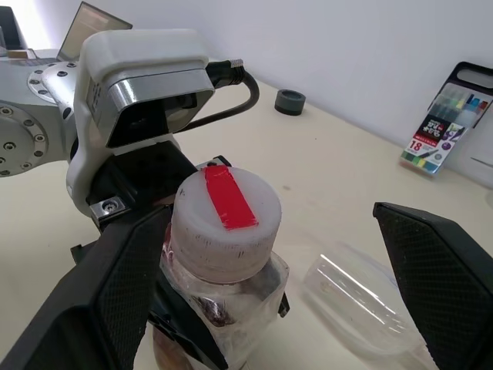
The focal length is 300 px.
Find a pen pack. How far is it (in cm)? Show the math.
Pixel: (444, 116)
Edges: (417, 169), (484, 68)
Apparent size = sqrt((484 - 417)**2 + (169 - 68)**2) = 121 px
Real size ~ 20.5 cm
Depth = focal length * real size / apparent size = 300 * 20.5 / 121 = 50.8 cm
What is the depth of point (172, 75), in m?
0.112
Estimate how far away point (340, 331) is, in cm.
25.4
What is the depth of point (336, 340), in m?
0.246
